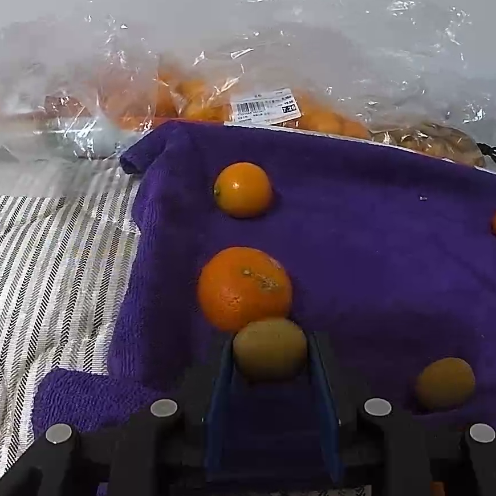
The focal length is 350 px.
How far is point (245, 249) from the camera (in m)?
0.153
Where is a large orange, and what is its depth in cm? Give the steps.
Position in the image: (244, 287)
Endpoints: (198, 300), (286, 273)
Span in pixels = sqrt((286 - 198)^2 + (300 - 273)^2) = 92 px
True span: about 3.9 cm
Distance = focal length * true span / span in pixels = 350 * 3.9 / 92 = 14.8 cm
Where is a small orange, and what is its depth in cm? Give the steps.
Position in the image: (241, 187)
Endpoints: (213, 193), (271, 186)
Span in pixels = sqrt((271 - 213)^2 + (193 - 186)^2) = 58 px
True span: about 3.4 cm
Distance = focal length * true span / span in pixels = 350 * 3.4 / 58 = 20.5 cm
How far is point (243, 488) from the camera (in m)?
0.101
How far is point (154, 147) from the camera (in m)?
0.207
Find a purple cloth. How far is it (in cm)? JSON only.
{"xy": [383, 240], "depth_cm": 22.3}
